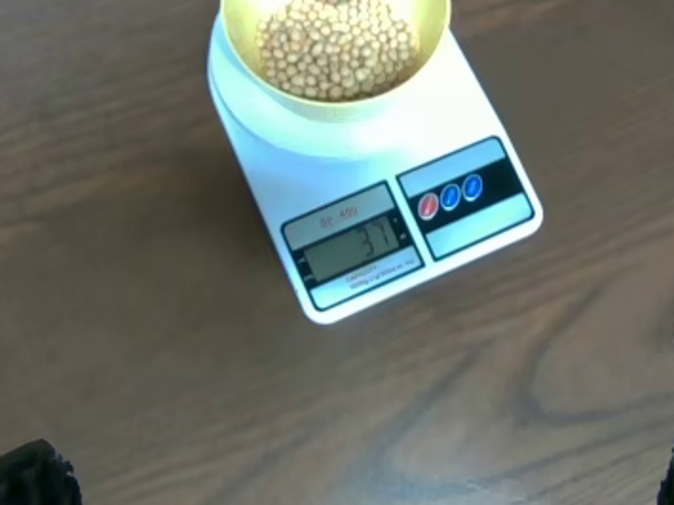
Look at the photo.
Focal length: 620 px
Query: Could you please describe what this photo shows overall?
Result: A white digital kitchen scale sits at an angle on a brown wood-grain surface, with a yellowish bowl of small, round, beige items that look like beans on top of it. The scale has a display reading 37 and a panel with one red and two blue buttons. Dark parts, probably of the gripper, are just visible at the lower corners.
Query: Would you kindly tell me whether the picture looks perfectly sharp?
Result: No, it looks a little soft, and the small printed text is hard to read.
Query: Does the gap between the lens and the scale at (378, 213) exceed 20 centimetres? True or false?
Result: true
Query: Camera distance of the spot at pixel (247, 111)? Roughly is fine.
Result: roughly 34 centimetres
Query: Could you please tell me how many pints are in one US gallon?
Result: Eight pints
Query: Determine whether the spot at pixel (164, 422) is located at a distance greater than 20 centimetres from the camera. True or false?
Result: true
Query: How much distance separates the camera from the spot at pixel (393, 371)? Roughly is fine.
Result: roughly 35 centimetres
